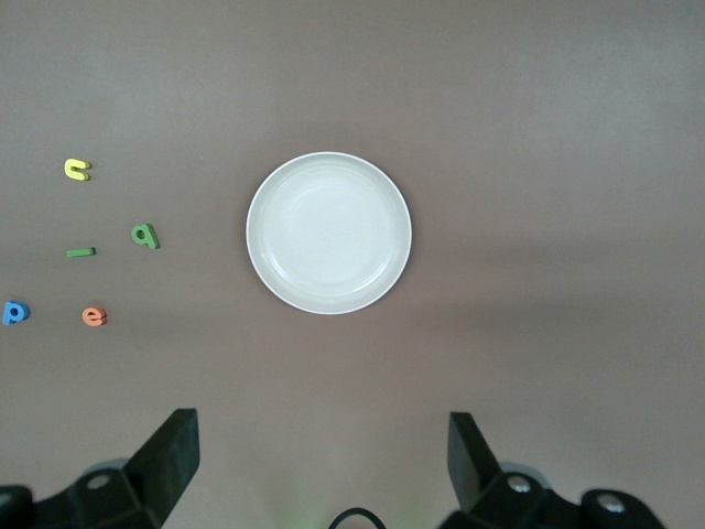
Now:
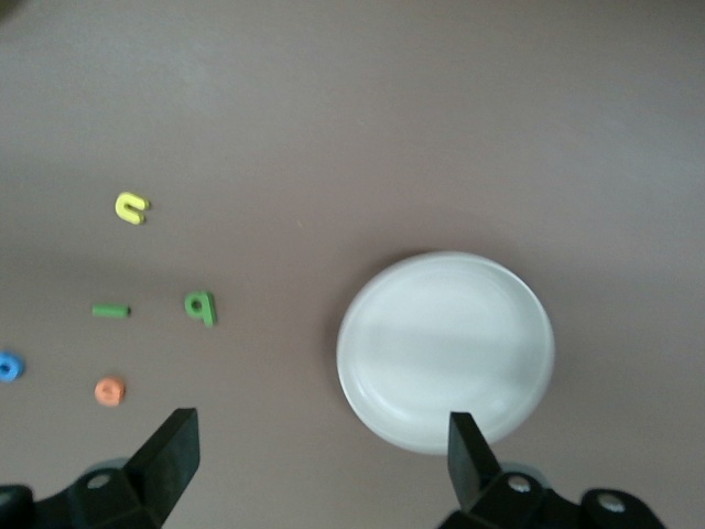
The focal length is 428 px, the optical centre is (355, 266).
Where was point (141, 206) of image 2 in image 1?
[84, 166]
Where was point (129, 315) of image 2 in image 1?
[94, 253]
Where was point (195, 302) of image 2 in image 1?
[139, 232]
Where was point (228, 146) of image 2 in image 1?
[135, 108]
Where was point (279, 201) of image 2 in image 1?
[182, 142]
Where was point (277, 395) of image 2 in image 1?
[217, 295]
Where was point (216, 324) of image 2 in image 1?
[158, 246]
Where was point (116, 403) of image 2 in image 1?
[100, 324]
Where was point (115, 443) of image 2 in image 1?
[107, 357]
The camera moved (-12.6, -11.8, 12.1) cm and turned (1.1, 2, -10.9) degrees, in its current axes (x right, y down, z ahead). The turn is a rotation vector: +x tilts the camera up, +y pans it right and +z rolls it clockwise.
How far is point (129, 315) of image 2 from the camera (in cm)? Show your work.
In image 1: (94, 253)
Lens distortion: small
With the camera's turn undone = (94, 253) rotated by (-1.1, -2, 10.9) degrees = (80, 209)
Parallax in y = 209 − 315 = -106 px
Pixels from centre = 209 − 266 = -57 px
Depth = (focal length × move down − pixels from centre × move ahead) / parallax = (428 × (-11.8) − (-57) × 12.1) / (-106) = (-5050.4 − (-689.7)) / (-106) = -4360.7 / (-106) = 41.1 cm
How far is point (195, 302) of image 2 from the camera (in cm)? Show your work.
In image 1: (139, 232)
Lens distortion: small
With the camera's turn undone = (139, 232) rotated by (-1.1, -2, 10.9) degrees = (130, 197)
Parallax in y = 197 − 302 = -105 px
Pixels from centre = 197 − 266 = -69 px
Depth = (focal length × move down − pixels from centre × move ahead) / parallax = (428 × (-11.8) − (-69) × 12.1) / (-105) = (-5050.4 − (-834.9)) / (-105) = -4215.5 / (-105) = 40.1 cm
